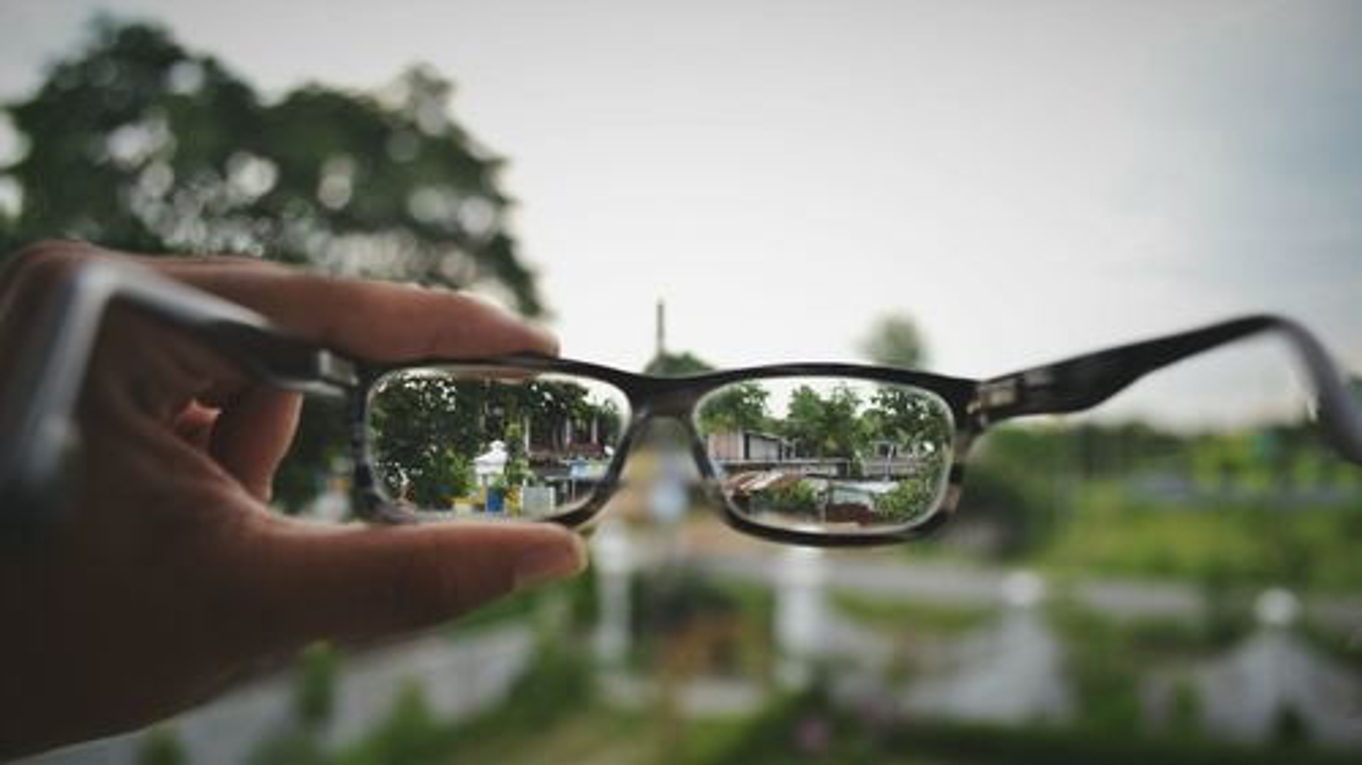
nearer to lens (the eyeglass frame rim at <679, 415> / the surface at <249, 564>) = The surface at <249, 564>.
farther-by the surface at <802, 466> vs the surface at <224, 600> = 63 mm.
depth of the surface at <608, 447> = 250 mm.
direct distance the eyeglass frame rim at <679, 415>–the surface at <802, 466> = 28 mm.
